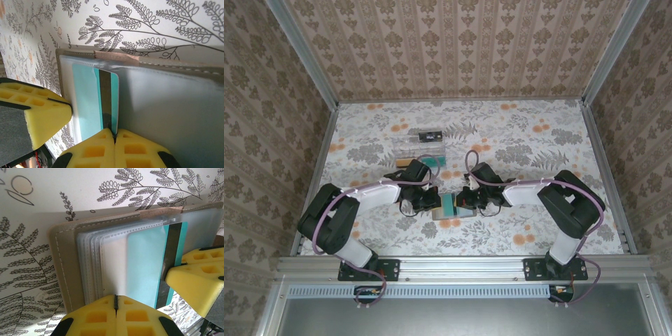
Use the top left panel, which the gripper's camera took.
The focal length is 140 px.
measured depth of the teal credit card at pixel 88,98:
10.2 centimetres
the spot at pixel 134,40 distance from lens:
8.0 centimetres
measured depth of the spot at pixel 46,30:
16.1 centimetres
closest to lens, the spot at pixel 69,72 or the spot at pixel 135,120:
the spot at pixel 135,120
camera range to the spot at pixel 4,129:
9.4 centimetres
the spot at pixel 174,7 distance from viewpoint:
6.1 centimetres
